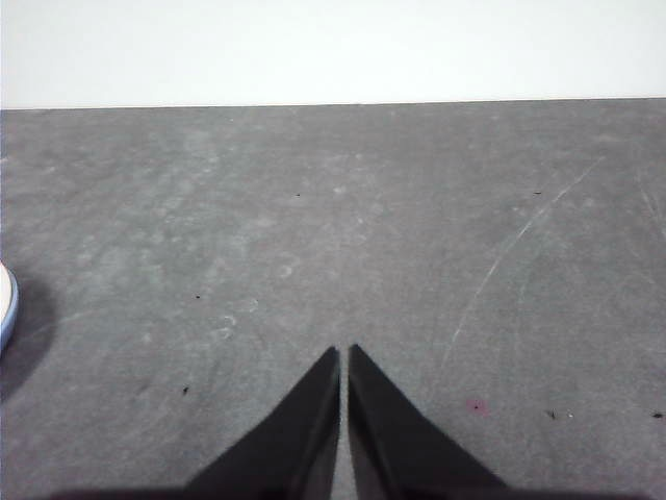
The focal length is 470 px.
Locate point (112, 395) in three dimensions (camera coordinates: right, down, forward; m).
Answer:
(-0.126, 0.081, 0.261)

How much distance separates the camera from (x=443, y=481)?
0.067 meters

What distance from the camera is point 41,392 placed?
10.41 inches

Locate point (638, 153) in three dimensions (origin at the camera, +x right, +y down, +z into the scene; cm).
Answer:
(32.2, -10.3, 51.1)

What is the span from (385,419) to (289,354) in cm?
20.5

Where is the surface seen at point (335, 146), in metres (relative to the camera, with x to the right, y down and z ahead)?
(-0.007, -0.123, 0.563)

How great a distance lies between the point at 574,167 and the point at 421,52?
279 millimetres

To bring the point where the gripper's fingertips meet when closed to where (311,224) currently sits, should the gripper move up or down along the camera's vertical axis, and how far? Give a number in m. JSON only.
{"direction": "up", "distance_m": 0.051}

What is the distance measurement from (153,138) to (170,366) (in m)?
0.414

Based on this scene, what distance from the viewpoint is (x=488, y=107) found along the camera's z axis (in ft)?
2.160

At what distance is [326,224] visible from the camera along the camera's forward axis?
410 millimetres

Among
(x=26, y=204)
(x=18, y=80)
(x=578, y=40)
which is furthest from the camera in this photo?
(x=18, y=80)

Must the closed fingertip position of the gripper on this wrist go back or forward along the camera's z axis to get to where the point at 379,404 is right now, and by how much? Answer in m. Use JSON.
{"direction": "back", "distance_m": 0.034}

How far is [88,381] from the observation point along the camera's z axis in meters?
0.269

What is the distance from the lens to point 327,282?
0.341 m

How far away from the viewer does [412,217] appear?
0.415 m

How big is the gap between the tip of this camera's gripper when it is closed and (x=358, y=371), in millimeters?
19

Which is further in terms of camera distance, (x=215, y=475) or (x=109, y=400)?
(x=109, y=400)

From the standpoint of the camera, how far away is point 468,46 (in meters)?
0.643

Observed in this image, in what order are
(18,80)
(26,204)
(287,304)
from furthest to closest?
(18,80) → (26,204) → (287,304)

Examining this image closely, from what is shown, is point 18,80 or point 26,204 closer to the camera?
point 26,204

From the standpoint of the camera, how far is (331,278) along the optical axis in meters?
0.345

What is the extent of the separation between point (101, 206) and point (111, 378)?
0.774 feet

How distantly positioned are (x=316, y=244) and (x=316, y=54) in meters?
0.384

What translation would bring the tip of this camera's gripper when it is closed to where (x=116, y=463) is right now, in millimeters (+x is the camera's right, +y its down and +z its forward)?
(-109, 74, 104)

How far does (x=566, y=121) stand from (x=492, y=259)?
34.5cm

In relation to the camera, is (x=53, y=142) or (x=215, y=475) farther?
(x=53, y=142)
